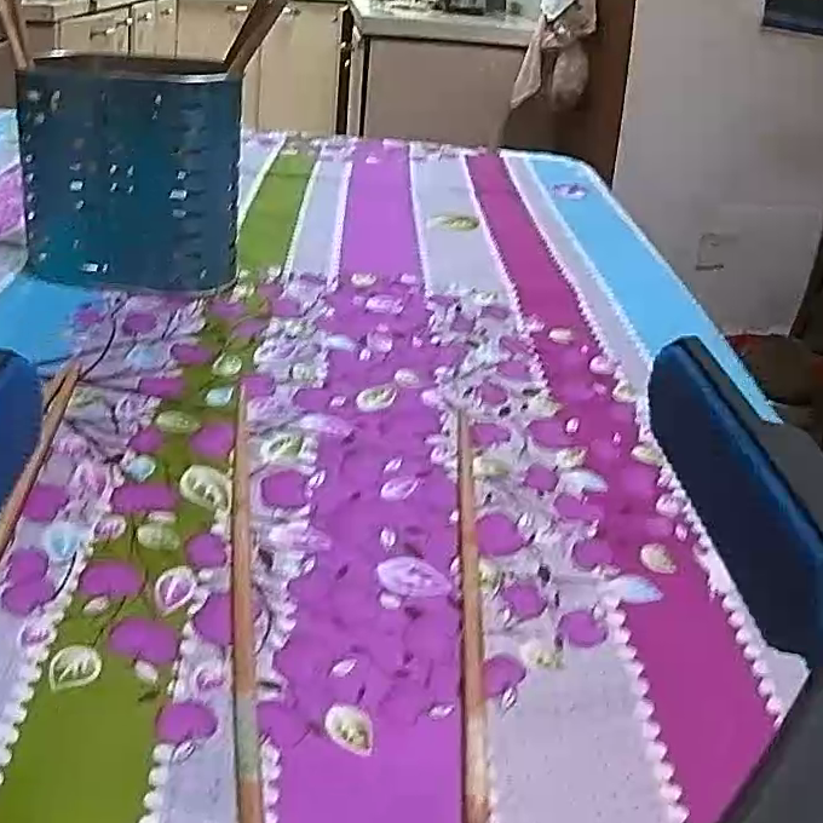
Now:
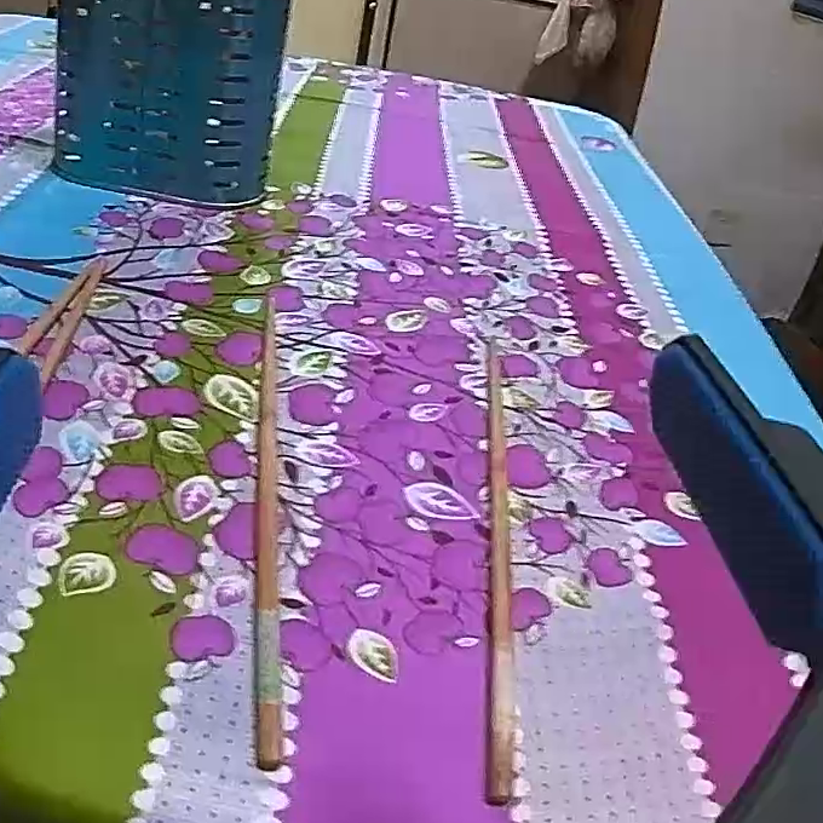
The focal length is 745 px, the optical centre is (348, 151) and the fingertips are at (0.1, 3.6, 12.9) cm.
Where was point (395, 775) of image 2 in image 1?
out of view
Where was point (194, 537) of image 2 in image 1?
[174, 627]
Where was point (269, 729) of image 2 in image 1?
[250, 804]
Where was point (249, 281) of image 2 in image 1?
[221, 370]
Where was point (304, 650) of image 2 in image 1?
[282, 729]
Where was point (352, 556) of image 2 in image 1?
[326, 635]
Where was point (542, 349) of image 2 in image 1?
[514, 413]
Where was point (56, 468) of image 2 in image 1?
[41, 569]
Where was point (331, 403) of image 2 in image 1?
[303, 487]
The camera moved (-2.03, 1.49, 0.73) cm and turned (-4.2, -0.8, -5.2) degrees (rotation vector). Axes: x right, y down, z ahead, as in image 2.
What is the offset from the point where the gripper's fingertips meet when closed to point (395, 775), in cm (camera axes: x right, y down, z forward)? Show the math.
Same point in image 1: out of view, so can't triangulate
Depth by eye ≈ 14.6 cm
Right of the camera ≈ 1.3 cm
Down from the camera ≈ 16.7 cm
From the fingertips = (right, down, depth) − fingertips = (1.3, 16.7, 14.6) − (0.1, 3.6, 12.9) = (1.2, 13.1, 1.7) cm
Between the fingers? no
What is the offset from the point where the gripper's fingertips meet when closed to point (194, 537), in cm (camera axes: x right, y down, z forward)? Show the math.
Same point in image 1: (174, 627)
Lens distortion: too large to triangulate
Depth by eye ≈ 22.1 cm
Right of the camera ≈ -5.1 cm
Down from the camera ≈ 12.9 cm
From the fingertips = (right, down, depth) − fingertips = (-5.1, 12.9, 22.1) − (0.1, 3.6, 12.9) = (-5.2, 9.3, 9.2) cm
Between the fingers? no
